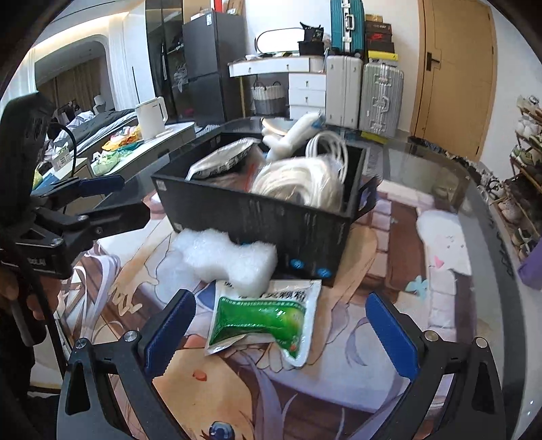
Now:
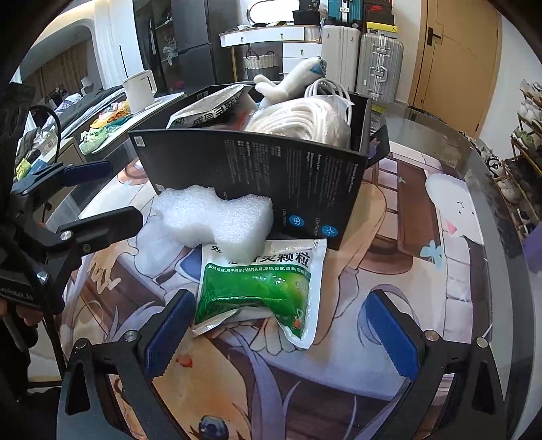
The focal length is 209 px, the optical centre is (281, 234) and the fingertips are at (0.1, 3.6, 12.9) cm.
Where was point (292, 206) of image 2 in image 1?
[294, 252]
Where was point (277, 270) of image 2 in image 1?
[279, 305]
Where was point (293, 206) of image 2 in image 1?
[294, 252]
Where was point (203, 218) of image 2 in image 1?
[218, 259]
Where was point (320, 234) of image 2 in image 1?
[316, 275]
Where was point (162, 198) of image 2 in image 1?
[181, 237]
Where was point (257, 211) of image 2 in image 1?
[264, 256]
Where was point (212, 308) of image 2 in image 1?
[224, 333]
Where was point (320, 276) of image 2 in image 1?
[315, 310]
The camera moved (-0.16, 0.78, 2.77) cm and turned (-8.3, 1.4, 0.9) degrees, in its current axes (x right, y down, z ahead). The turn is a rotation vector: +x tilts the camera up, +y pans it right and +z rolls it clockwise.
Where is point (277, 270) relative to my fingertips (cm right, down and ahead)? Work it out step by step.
Match in image 1: (279, 305)
Lens distortion: small
Corrected for the turn = (279, 305) rotated by (8.3, -1.4, -0.9) degrees = (275, 273)
Disparity in y = 273 - 270 = 3 px, too small to triangulate
Estimated depth ≈ 11.2 cm
Right of the camera = (x - centre x) · depth / focal length = (277 - 281) · 11.2 / 209 = -0.2 cm
Down from the camera = (y - centre y) · depth / focal length = (270 - 234) · 11.2 / 209 = 1.9 cm
Offset = (right, down, depth) - fingertips = (-0.2, 1.9, 11.2) - (0.1, 3.6, 12.9) = (-0.3, -1.7, -1.7) cm
Between the fingers? no
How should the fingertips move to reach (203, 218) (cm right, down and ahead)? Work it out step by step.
Match in image 1: (218, 259)
Lens distortion: too large to triangulate
Estimated depth ≈ 12.1 cm
Right of the camera ≈ -4.8 cm
Down from the camera ≈ -1.0 cm
Offset = (right, down, depth) - fingertips = (-4.8, -1.0, 12.1) - (0.1, 3.6, 12.9) = (-4.9, -4.6, -0.8) cm
Between the fingers? no
